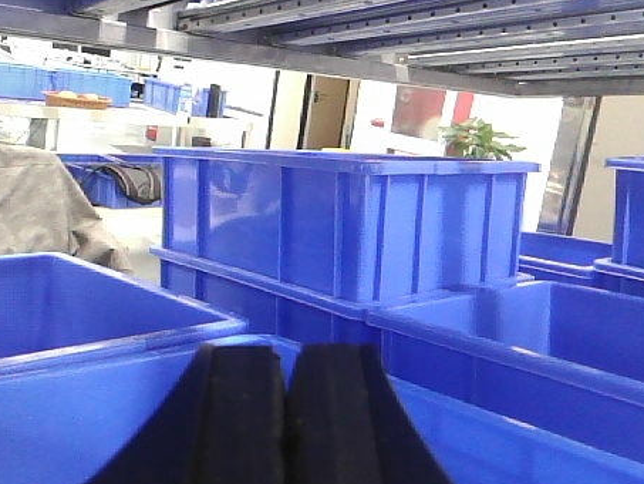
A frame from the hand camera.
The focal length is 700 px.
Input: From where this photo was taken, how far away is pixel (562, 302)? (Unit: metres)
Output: 0.908 metres from the camera.
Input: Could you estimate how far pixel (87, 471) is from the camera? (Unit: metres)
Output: I'd estimate 0.510 metres.
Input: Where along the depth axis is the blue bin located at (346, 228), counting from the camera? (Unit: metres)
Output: That's 0.760 metres.
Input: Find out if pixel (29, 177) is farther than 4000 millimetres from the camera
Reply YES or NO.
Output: NO
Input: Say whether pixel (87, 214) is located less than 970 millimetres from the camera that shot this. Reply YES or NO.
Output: NO
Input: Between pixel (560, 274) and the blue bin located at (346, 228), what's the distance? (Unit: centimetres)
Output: 48.3 centimetres
